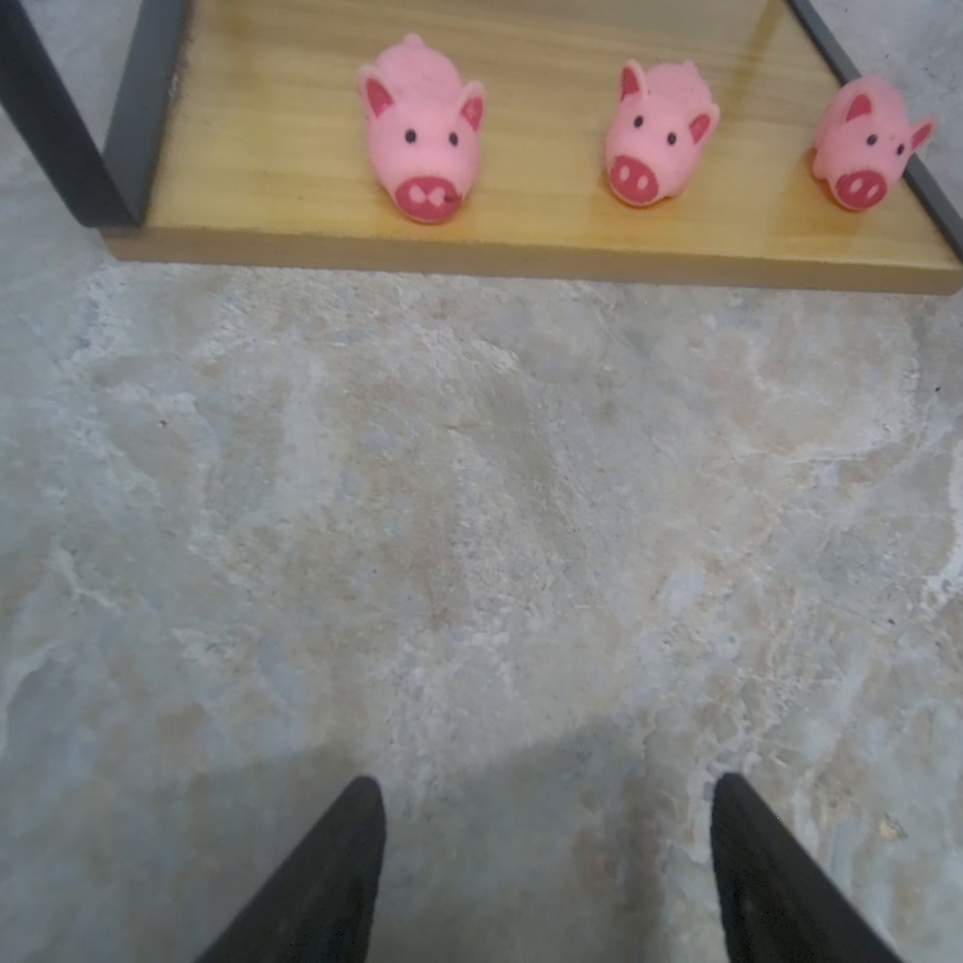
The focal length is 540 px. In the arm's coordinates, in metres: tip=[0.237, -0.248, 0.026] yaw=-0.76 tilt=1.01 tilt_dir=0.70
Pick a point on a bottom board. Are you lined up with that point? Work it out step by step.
Bottom board: pixel (290, 166)
Spot straight below the gripper: (529, 808)
Error right in the picture ≈ -0.077 m
Error up in the picture ≈ 0.155 m
Picture right, in the arm's axes = (cos(yaw), sin(yaw)) = (cos(-0.76), sin(-0.76)) = (0.725, -0.689)
Picture up, in the arm's axes = (-sin(yaw), cos(yaw)) = (0.689, 0.725)
Move = error right × picture right + error up × picture up = -0.077 × (0.725, -0.689) + 0.155 × (0.689, 0.725) = (0.051, 0.165) m
Target = tip + move = (0.237, -0.248) + (0.051, 0.165) = (0.288, -0.083) m
Length of the move = √(0.051² + 0.165²) = 0.173 m
Lined up (within 0.02 m)? 0.173 ≥ 0.02, so no
